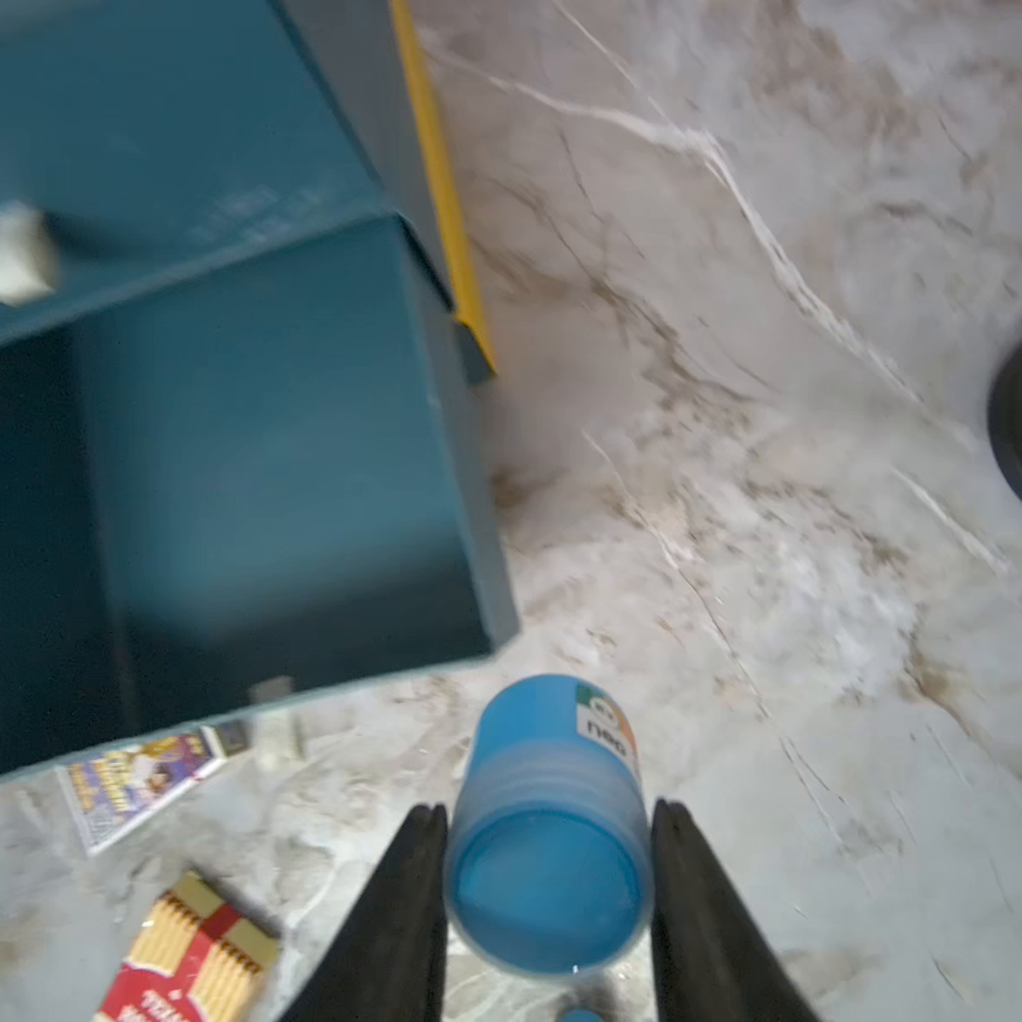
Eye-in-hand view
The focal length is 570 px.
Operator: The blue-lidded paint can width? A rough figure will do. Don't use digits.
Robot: three centimetres
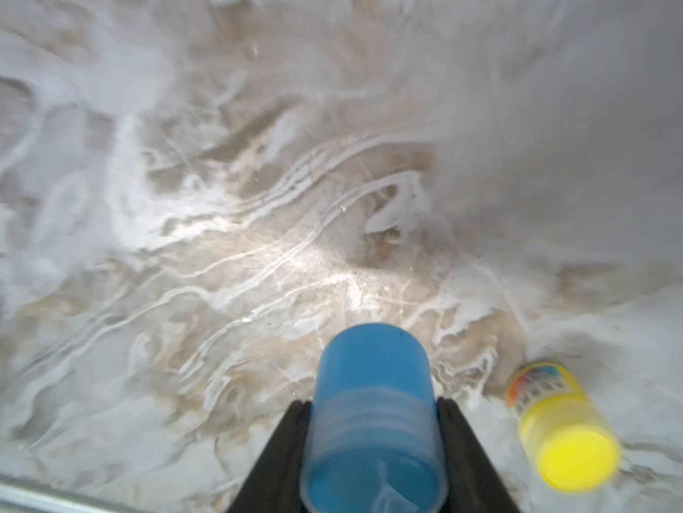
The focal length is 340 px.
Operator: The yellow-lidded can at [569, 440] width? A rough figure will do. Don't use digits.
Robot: three centimetres
